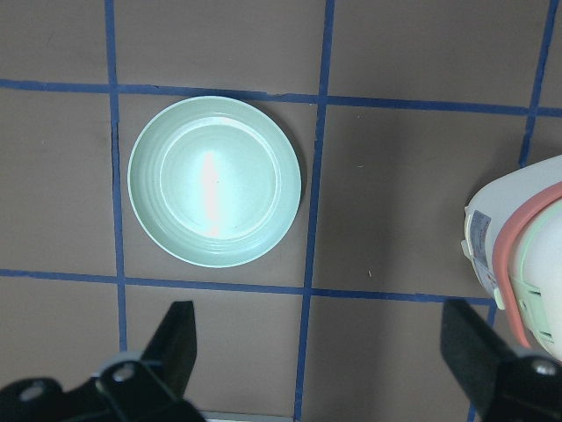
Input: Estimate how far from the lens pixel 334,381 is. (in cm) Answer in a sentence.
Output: The photo places pixel 334,381 at a depth of 53.2 centimeters.
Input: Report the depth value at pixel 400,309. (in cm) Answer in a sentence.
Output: Pixel 400,309 appears at a camera distance of 51.3 centimeters.
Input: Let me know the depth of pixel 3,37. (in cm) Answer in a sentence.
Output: The photo places pixel 3,37 at a depth of 46.8 centimeters.
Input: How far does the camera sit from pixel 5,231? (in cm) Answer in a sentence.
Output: Pixel 5,231 sits 50.7 centimeters from the camera.
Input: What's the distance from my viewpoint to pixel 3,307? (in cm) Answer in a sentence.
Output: The z-distance from the camera to pixel 3,307 is 52.4 centimeters.
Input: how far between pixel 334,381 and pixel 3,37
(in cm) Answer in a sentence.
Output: Pixel 334,381 and pixel 3,37 sit about 58.1 centimeters from each other.
